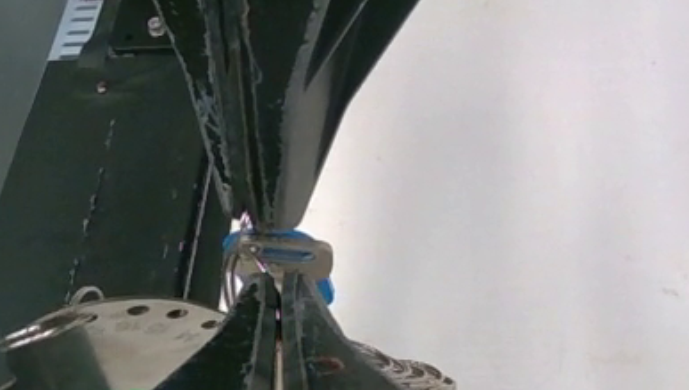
1. Distance between the surface at (417,262) and the surface at (470,25) please
[cm]
~16.4 cm
2. Depth estimate for the surface at (470,25), please. [cm]
~48.5 cm
3. Which one is less deep in the scene, the surface at (77,278) or the surface at (271,203)?
the surface at (271,203)
4. Is the surface at (344,130) less than 20 cm from the camera? Answer yes or no.
no
5. Measured from the camera, is the surface at (417,262) farther than the surface at (283,20)? Answer yes or no.
yes
6. I'd like the distance from the camera to the surface at (540,102). [cm]
~45.0 cm
